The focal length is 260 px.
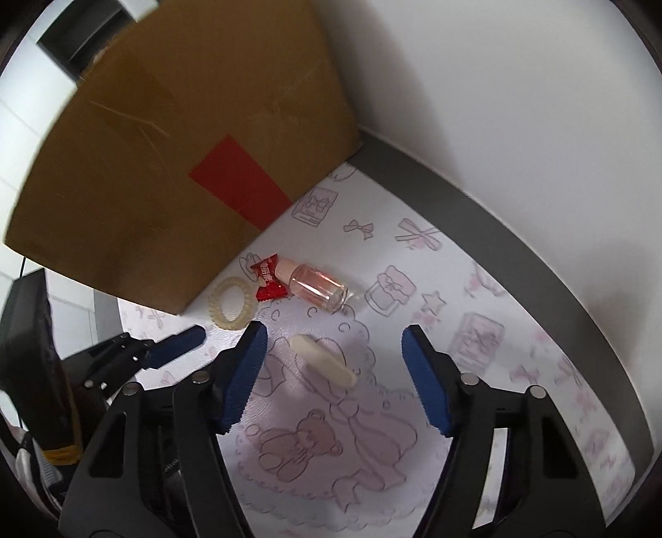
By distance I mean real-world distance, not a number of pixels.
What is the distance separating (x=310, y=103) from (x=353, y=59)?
0.200 ft

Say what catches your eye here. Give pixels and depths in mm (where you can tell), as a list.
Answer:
- small pink bottle (317, 288): 191 mm
- cardboard box (174, 174): 163 mm
- red candy wrapper (269, 279): 213 mm
- grey table edge strip (498, 239): 174 mm
- cream coil hair tie (230, 306)

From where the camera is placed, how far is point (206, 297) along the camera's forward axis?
23.7 cm

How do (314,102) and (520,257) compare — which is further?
(314,102)

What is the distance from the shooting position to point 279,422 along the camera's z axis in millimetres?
174

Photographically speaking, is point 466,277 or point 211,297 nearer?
point 466,277

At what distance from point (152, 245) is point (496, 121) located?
0.927 ft

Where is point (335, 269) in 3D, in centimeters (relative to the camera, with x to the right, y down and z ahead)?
(0.1, 0.6, 20.6)

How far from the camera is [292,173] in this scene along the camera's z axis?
0.762 ft

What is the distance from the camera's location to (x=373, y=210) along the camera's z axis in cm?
21.5

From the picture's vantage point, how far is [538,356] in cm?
13.4

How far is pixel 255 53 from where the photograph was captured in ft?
0.434

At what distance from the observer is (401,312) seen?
18.0 centimetres

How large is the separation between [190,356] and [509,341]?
0.285m

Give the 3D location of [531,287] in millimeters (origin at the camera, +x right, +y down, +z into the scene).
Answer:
(152, 20, 153)

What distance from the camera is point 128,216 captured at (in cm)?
15.5

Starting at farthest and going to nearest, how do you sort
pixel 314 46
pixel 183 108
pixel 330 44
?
pixel 330 44, pixel 314 46, pixel 183 108

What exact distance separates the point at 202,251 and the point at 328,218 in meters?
0.122
